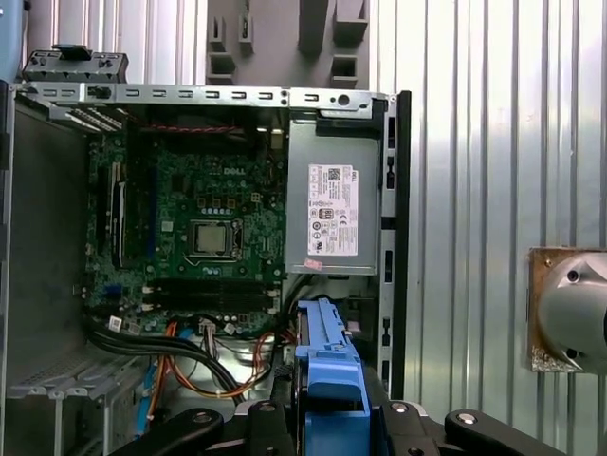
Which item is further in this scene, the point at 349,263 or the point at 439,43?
the point at 439,43

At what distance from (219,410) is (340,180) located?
339 millimetres

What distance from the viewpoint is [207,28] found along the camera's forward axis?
476 millimetres

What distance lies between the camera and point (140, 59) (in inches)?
18.79

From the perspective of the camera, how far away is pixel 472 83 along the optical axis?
0.485 m

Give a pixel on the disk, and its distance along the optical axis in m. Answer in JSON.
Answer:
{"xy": [327, 366], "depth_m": 0.130}

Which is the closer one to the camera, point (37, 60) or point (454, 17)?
point (37, 60)

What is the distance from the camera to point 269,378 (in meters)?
0.435

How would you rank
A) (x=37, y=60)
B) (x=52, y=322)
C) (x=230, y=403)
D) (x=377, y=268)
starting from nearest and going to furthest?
(x=377, y=268) < (x=37, y=60) < (x=52, y=322) < (x=230, y=403)

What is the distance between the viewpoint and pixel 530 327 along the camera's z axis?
1.564ft

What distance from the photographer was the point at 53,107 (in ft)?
1.144

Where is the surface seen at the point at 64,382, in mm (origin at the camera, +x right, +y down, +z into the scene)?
(-220, 138, 342)

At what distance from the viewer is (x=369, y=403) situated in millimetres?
123

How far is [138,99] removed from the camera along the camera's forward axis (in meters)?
0.307

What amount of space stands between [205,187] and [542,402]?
514 millimetres

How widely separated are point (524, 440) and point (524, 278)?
0.450 metres

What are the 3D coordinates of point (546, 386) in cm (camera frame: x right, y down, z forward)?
(31.7, 19.9, 48.3)

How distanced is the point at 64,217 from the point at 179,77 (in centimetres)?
22.0
